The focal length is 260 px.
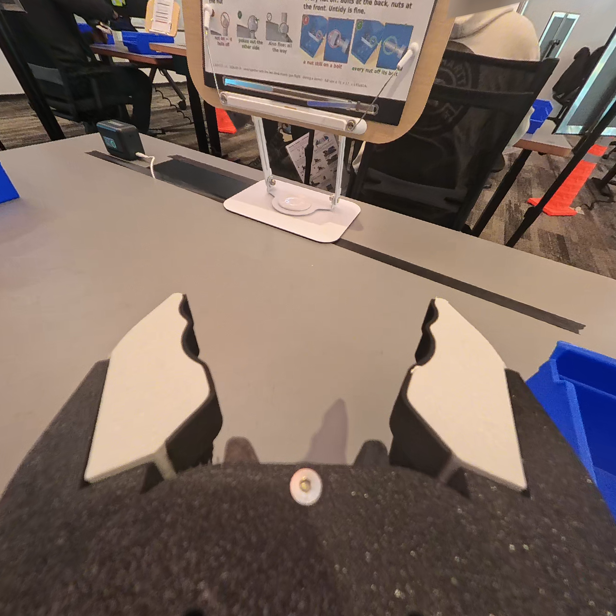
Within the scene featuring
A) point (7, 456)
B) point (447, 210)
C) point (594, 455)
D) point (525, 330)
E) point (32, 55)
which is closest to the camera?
point (7, 456)

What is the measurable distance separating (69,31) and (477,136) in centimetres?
244.7

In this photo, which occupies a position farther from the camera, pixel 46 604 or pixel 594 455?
pixel 594 455

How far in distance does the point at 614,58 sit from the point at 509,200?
7.253 feet

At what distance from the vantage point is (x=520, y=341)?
31.2cm

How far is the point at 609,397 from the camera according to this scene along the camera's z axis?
0.597 ft

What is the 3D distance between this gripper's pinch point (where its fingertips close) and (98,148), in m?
0.77

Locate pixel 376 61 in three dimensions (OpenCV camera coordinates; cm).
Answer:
(7.8, -28.0, 29.3)

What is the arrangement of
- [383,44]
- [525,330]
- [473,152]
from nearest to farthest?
[383,44]
[525,330]
[473,152]

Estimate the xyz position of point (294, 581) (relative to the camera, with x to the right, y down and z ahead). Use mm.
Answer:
(-2, 41, 39)

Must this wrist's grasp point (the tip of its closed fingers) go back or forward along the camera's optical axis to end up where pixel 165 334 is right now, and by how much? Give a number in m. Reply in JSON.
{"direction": "back", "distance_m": 0.051}

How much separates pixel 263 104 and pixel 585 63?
574.2cm

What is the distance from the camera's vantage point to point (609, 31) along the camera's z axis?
144.26 inches

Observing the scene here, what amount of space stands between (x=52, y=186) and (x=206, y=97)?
0.33 m

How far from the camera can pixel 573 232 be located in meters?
2.18

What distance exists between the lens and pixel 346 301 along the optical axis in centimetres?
33.2

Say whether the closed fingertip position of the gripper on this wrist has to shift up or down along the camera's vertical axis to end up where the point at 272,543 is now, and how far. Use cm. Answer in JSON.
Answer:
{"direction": "down", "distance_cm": 4.8}

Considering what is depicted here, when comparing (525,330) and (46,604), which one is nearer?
(46,604)

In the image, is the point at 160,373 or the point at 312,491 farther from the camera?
the point at 160,373

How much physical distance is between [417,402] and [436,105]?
1.08m

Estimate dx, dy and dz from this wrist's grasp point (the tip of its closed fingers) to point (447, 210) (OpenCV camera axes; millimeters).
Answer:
(574, -392, 922)

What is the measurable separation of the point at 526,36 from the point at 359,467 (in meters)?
1.20

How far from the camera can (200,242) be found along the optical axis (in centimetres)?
39.1

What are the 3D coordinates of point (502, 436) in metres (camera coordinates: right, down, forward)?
(0.047, 0.031, 0.063)

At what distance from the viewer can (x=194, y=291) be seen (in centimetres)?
32.1

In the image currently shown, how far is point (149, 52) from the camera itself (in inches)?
72.94

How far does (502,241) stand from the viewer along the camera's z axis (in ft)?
6.46
